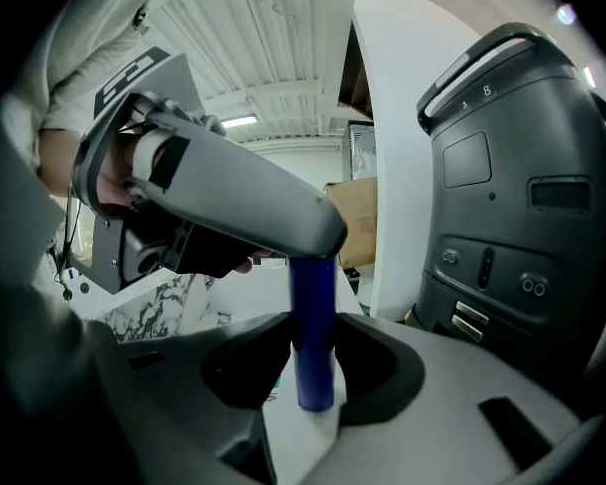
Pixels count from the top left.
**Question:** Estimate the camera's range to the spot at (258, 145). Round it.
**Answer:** About 285 cm

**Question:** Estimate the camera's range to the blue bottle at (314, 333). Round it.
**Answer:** About 9 cm

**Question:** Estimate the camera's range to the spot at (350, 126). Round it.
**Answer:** About 130 cm

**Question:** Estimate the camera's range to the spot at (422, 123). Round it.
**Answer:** About 33 cm

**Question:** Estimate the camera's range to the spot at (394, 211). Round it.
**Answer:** About 57 cm

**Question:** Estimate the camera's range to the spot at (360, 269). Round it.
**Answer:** About 104 cm

